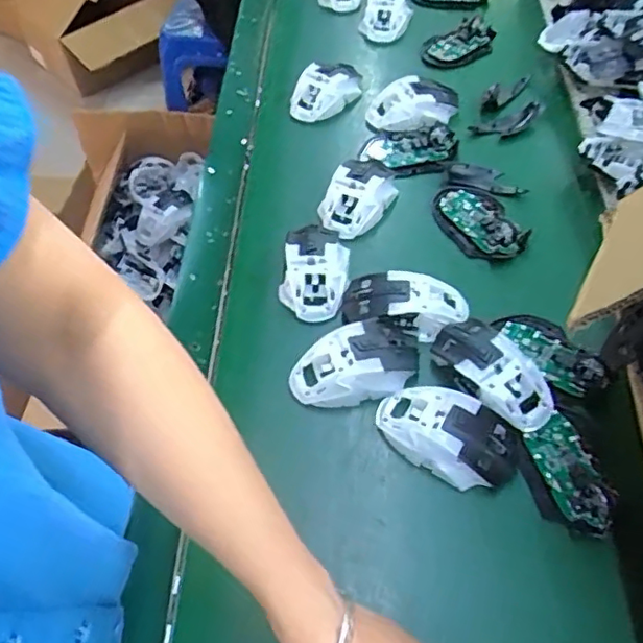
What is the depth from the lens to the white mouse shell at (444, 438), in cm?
51.7
